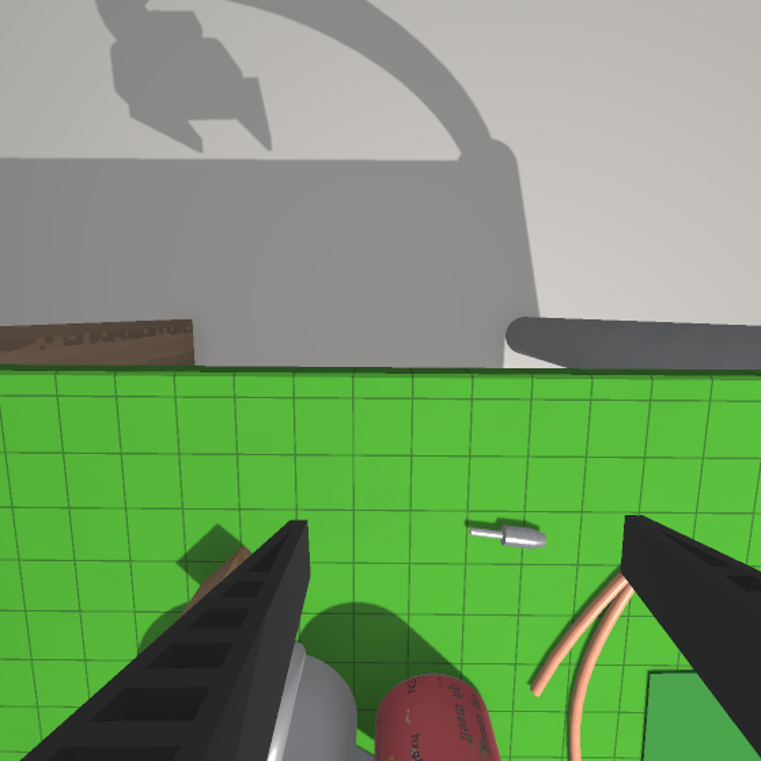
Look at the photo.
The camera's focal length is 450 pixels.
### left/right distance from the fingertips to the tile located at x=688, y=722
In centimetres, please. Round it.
15 cm right

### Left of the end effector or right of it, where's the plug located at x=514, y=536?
right

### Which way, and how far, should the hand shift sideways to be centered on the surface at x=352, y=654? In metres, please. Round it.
0.04 m left

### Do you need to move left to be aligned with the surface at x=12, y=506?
yes

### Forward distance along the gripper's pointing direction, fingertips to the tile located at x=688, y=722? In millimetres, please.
107 mm

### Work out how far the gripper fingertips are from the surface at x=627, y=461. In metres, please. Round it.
0.16 m

